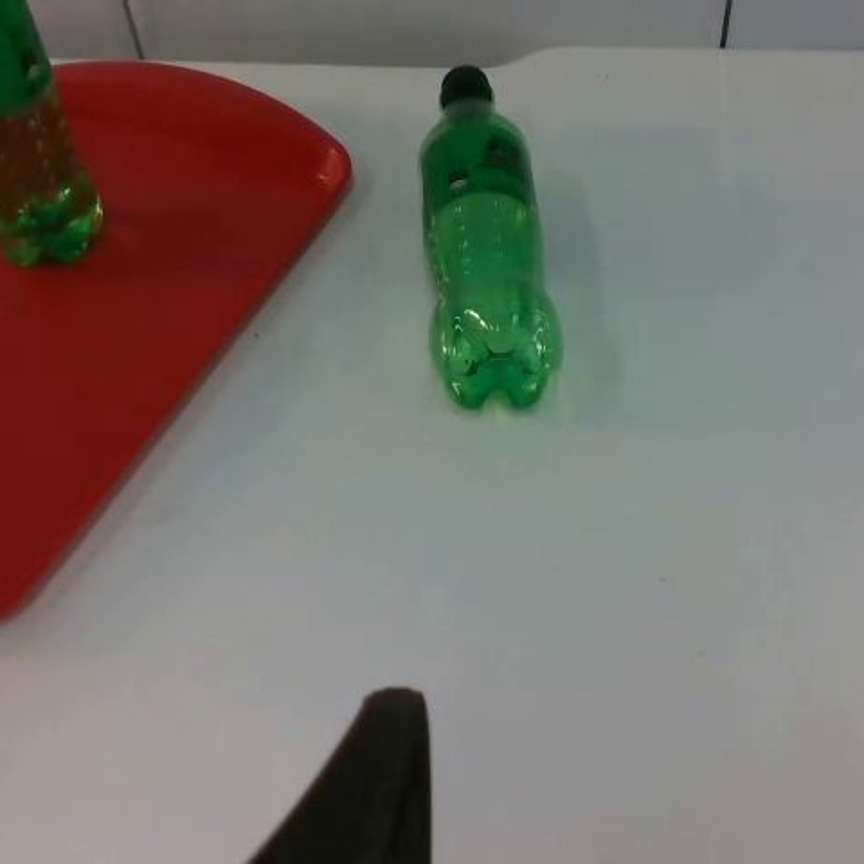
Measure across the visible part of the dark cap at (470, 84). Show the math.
True size ≈ 2.6 cm
Endpoints: (441, 88), (488, 82)
Size in pixels = sqrt((488 - 441)^2 + (88 - 82)^2) = 47 px
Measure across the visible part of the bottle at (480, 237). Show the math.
True size ≈ 5.7 cm
Endpoints: (424, 241), (541, 233)
Size in pixels = sqrt((541 - 424)^2 + (241 - 233)^2) = 117 px
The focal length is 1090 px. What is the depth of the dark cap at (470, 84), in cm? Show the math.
Depth = focal length * true size / size in pixels = 1090 * 2.6 / 47 = 60.3 cm
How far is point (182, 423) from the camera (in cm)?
51.8
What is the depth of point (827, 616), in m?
0.434
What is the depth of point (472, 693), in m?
0.418
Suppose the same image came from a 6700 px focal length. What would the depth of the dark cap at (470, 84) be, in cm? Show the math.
Depth = focal length * true size / size in pixels = 6700 * 2.6 / 47 = 370.6 cm
